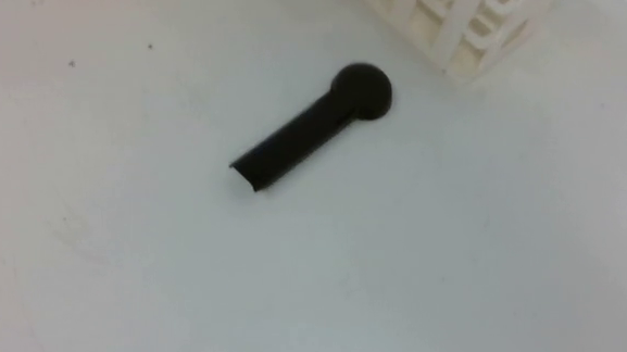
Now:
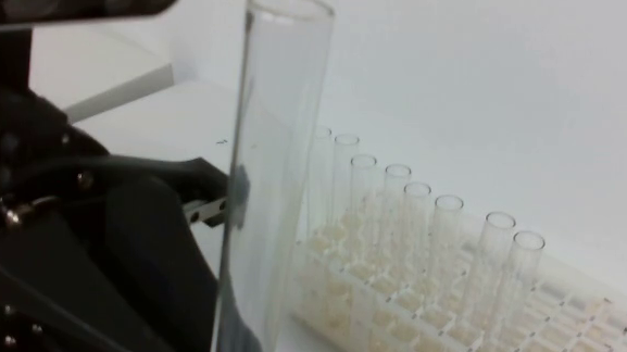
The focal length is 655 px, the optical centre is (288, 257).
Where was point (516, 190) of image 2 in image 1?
out of view
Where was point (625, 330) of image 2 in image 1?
out of view
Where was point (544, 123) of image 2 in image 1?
out of view
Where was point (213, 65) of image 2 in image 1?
out of view
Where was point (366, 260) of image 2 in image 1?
out of view
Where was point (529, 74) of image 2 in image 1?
out of view
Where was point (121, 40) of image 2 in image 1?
out of view
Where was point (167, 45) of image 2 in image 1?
out of view
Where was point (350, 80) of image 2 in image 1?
out of view
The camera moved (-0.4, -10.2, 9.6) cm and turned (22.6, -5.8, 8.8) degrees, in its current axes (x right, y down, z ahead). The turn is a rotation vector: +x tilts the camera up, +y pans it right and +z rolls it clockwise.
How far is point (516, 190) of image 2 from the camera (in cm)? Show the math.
Same point in image 1: out of view, so can't triangulate
Depth by eye ≈ 54.4 cm
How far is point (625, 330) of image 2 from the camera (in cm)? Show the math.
Same point in image 1: out of view, so can't triangulate
Depth by eye ≈ 38.2 cm
